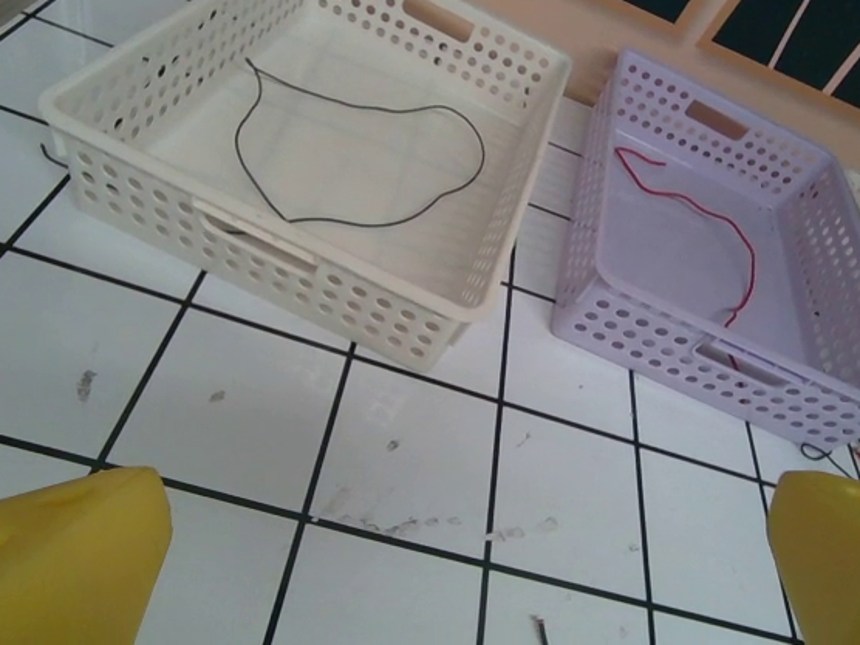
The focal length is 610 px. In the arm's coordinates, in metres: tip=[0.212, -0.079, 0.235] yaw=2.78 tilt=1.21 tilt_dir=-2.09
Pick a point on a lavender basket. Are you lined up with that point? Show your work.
Lavender basket: at (710, 351)
Where the gripper would land if lowered vertically: below the image
Gap right in the image ≈ 0.248 m
Gap up in the image ≈ 0.198 m
Image right, in the arm's axes = (cos(yaw), sin(yaw)) = (cos(2.78), sin(2.78)) = (-0.935, 0.354)
Image up, in the arm's axes = (-sin(yaw), cos(yaw)) = (-0.354, -0.935)
Move = gap right * image right + gap up * image up = 0.248 * (-0.935, 0.354) + 0.198 * (-0.354, -0.935) = (-0.302, -0.097) m
Target = tip + move = (0.212, -0.079) + (-0.302, -0.097) = (-0.090, -0.176) m
Length of the move = sqrt((-0.302)^2 + (-0.097)^2) = 0.317 m
Lined up (within 0.02 m)? 0.317 >= 0.02, so no
